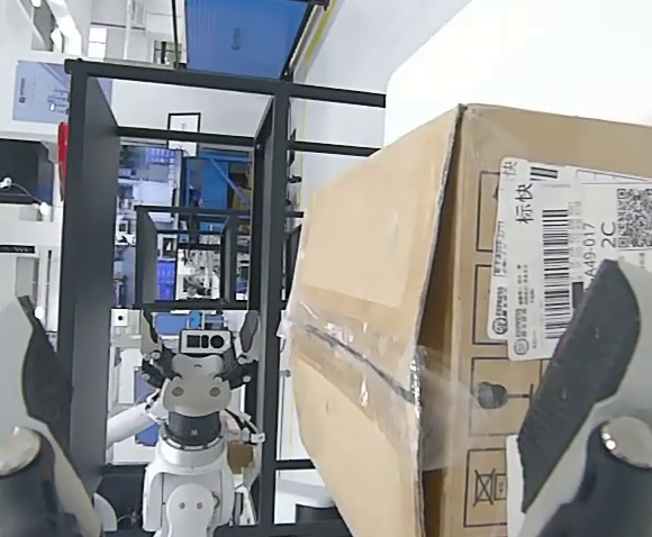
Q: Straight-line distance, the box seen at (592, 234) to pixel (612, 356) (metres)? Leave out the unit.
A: 0.169
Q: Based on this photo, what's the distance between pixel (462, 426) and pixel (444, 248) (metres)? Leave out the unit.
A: 0.071
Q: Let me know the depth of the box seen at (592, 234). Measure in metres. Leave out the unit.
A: 0.228
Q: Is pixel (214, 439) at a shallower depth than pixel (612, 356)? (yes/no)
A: no
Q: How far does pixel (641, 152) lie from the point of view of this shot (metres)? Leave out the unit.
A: 0.232
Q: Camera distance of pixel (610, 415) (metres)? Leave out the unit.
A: 0.073
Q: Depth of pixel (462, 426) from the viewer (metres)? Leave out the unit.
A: 0.221
